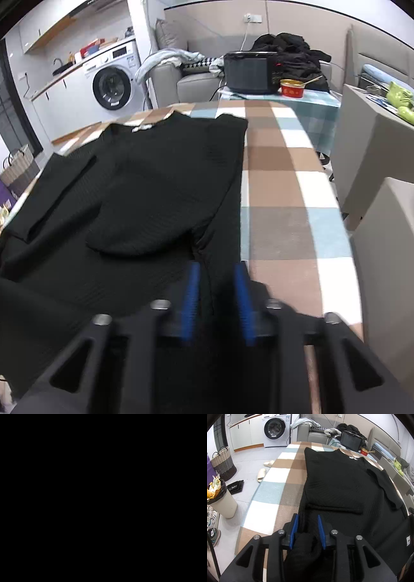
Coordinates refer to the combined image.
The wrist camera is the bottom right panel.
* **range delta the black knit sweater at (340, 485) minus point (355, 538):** 5.4 inches.
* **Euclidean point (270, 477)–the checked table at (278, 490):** 2.4 inches.
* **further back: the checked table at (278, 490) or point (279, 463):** Point (279, 463).
